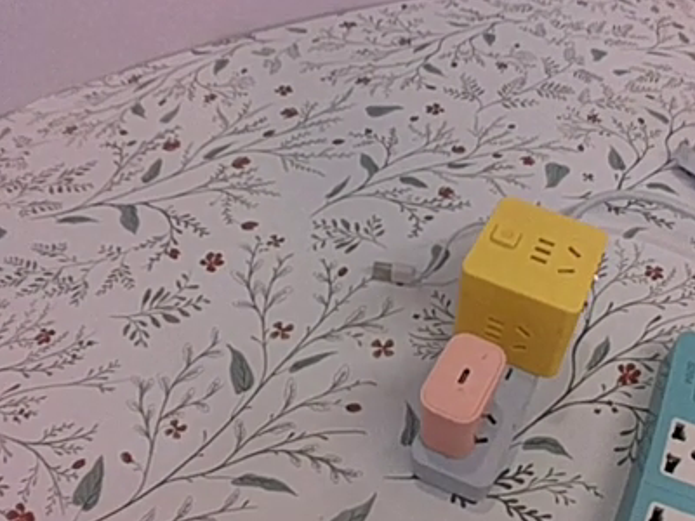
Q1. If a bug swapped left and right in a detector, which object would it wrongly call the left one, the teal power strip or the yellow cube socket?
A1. the teal power strip

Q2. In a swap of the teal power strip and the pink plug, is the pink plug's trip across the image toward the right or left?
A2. right

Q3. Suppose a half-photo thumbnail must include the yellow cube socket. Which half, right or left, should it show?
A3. right

